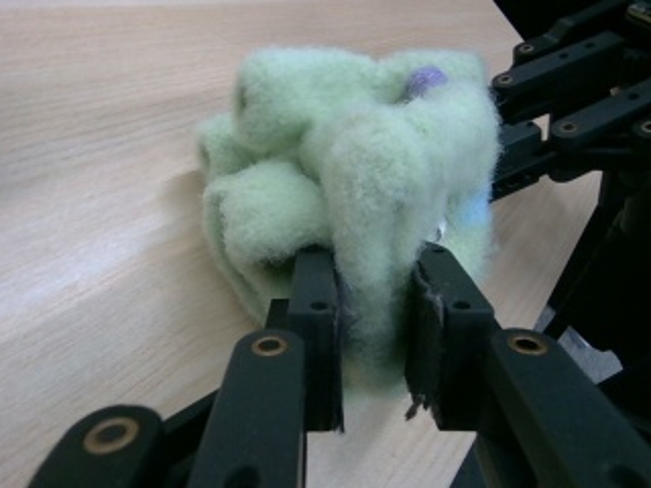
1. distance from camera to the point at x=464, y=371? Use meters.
0.072 m
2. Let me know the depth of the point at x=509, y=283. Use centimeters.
20.4 cm
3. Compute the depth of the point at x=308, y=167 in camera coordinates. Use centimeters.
9.4 cm
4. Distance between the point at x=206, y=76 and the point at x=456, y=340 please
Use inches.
5.2 in
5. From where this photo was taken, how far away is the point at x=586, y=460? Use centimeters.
4.5 cm
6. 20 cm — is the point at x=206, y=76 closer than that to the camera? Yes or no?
yes
